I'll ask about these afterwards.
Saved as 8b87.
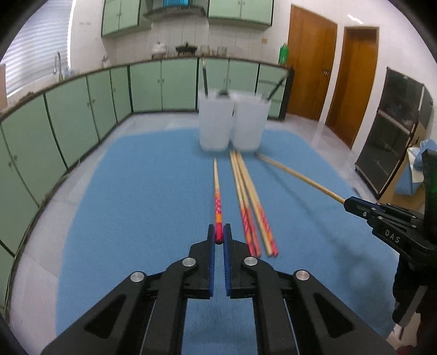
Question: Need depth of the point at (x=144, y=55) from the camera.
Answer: 1.82 m.

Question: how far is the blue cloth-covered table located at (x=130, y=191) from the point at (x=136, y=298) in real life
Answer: 0.24 m.

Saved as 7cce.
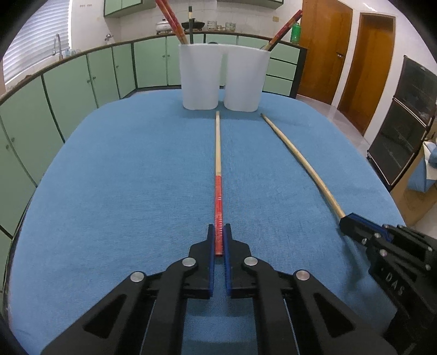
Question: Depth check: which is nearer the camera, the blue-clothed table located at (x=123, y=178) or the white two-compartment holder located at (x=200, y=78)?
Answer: The blue-clothed table.

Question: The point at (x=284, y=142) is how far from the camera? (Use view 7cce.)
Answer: 0.23 m.

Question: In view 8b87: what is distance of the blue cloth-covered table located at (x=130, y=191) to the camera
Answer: 0.26 m.

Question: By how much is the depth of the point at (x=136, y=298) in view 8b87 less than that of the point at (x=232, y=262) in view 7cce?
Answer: 0.03 m.

